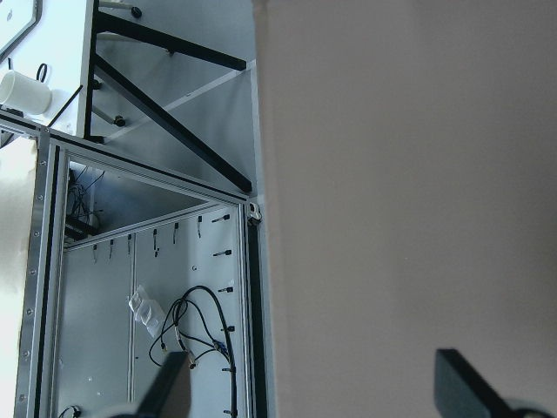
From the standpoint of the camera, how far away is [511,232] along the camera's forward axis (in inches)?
13.96

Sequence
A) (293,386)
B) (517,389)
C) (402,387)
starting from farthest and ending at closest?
(293,386)
(402,387)
(517,389)

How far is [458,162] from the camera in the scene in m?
0.401

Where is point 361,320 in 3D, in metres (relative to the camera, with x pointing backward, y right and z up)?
(-0.410, 0.084, -0.111)

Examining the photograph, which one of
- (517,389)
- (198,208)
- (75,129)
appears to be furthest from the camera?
(198,208)

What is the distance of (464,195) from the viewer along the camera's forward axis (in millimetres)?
387

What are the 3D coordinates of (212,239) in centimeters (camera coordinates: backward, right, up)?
(-155.9, -25.5, -10.7)

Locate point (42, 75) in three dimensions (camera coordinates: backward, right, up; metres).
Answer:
(-1.127, -0.661, 0.380)

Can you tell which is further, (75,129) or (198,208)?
(198,208)

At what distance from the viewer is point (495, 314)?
34.4 centimetres

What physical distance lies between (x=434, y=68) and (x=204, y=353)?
1295 millimetres

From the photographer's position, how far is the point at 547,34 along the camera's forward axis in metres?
0.387

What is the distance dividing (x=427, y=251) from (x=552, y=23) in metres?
0.252

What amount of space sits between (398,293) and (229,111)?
1.484 metres

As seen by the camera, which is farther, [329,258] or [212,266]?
[212,266]

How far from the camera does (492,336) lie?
0.341 metres

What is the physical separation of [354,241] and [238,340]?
1054 mm

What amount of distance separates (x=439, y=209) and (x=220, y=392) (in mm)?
1218

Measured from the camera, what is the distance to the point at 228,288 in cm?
145.2

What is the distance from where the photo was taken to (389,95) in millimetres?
468

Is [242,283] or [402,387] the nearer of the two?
[402,387]

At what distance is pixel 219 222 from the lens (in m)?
1.564

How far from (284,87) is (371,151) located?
0.575ft
